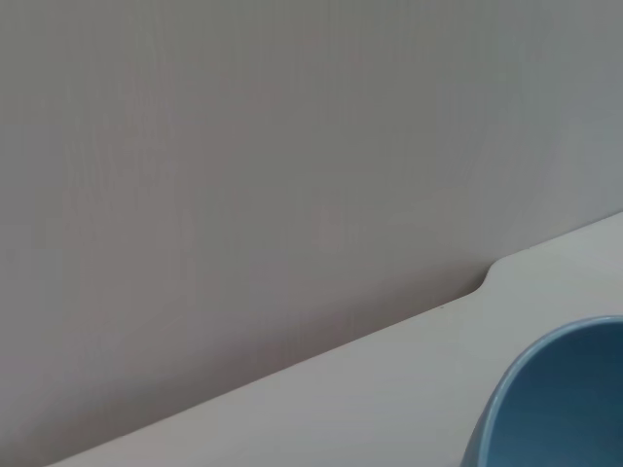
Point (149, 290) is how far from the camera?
Somewhere near 33.1 centimetres.

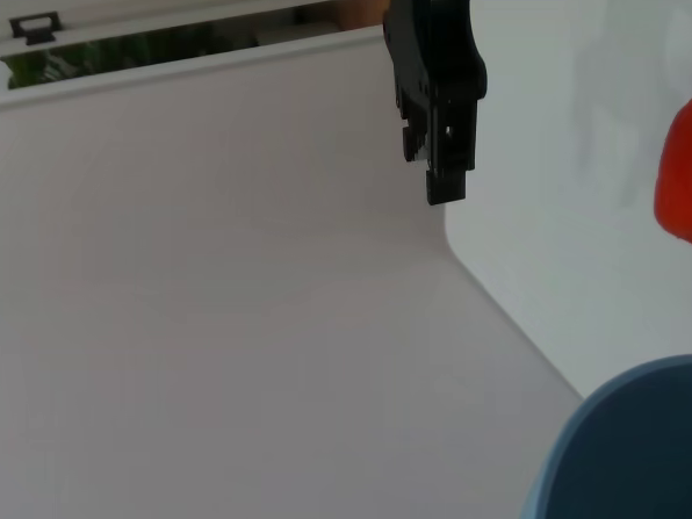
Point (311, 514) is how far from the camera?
Somewhere near 48.0 centimetres.

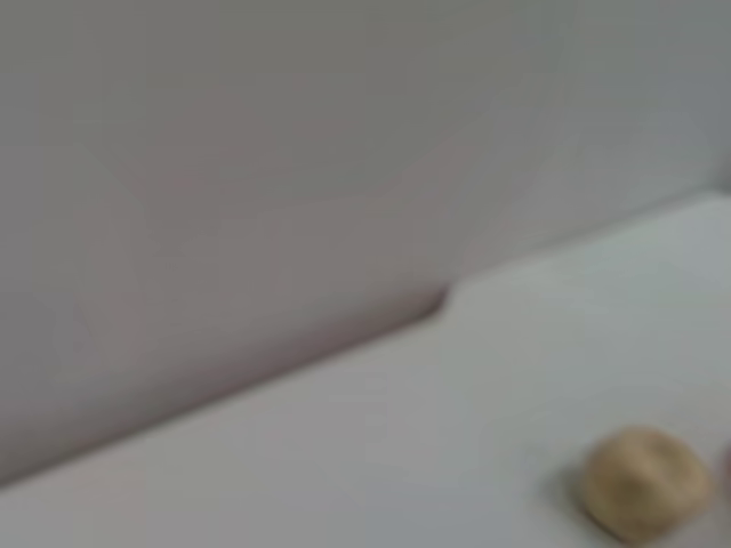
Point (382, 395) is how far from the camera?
Somewhere near 46.7 centimetres.

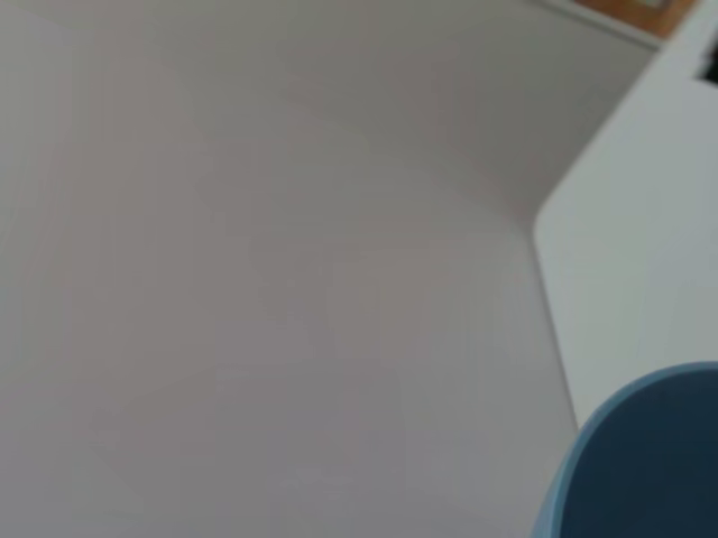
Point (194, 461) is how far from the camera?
Somewhere near 41.1 centimetres.

